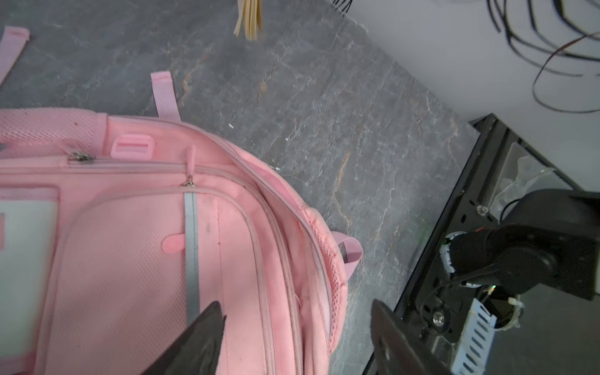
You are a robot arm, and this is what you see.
The Euclidean distance from the spot at pixel x=187, y=222 to the student bag near x=130, y=259 measures 4.9 cm.
From where the picture was taken, the spot at pixel x=547, y=204 is about 20.3 cm away.
Comparing the spot at pixel x=349, y=247 with the student bag near x=130, y=259, the object at greater depth is the spot at pixel x=349, y=247.
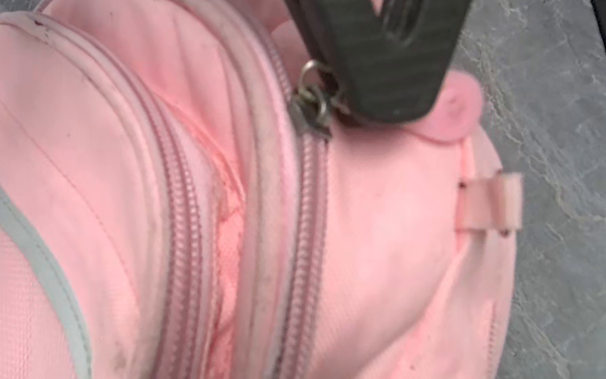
The Euclidean distance from the student bag near x=50, y=298 to the spot at pixel x=532, y=124 measures 24.1 cm.
From where the picture was taken, the student bag near x=50, y=298 is about 12.0 cm away.
Comparing the spot at pixel x=582, y=302 with the spot at pixel x=177, y=9, the object at greater depth is the spot at pixel x=582, y=302.
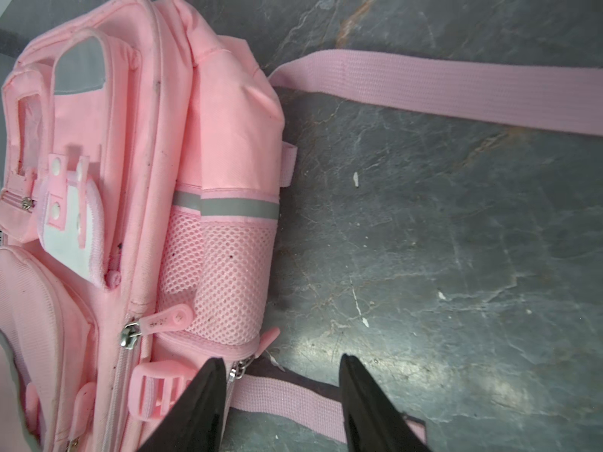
The Euclidean distance from the spot at pixel x=265, y=436 to the pink strap near x=280, y=394 measures 4.4 cm.
From where the picture was taken, the spot at pixel x=410, y=188 is about 15.7 cm away.
Comparing the spot at pixel x=182, y=312 with the pink strap near x=280, y=394, the object at greater depth is the pink strap near x=280, y=394.
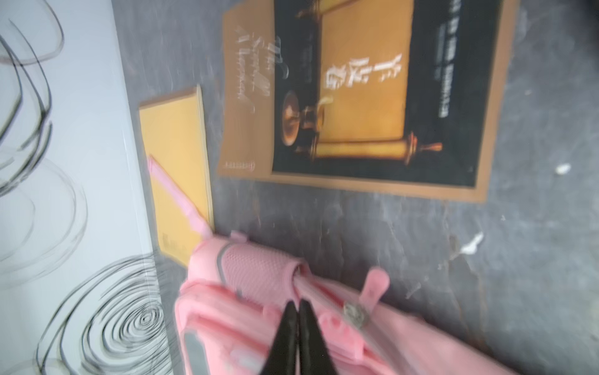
The Euclidean distance from the spot at pixel x=361, y=308 to the brown scroll-cover book near x=373, y=97 measures 13.1 cm.
From where the picture was taken, the brown scroll-cover book near x=373, y=97 is about 13.4 cm away.
Comparing the spot at pixel x=372, y=23 with the spot at pixel x=159, y=147, the object at greater depth is the spot at pixel x=159, y=147.
